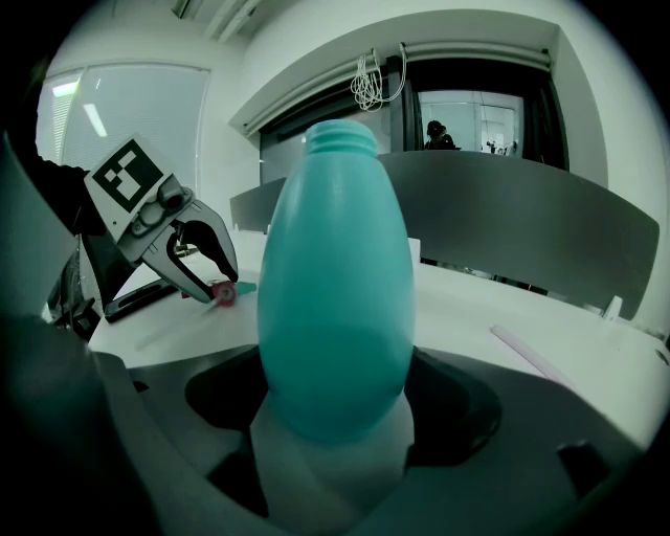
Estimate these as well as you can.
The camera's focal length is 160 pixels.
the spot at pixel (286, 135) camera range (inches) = 46.6
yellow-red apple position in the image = Not in this picture.
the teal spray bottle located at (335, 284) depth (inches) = 2.0
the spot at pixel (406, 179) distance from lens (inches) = 11.9
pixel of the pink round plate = Not visible.
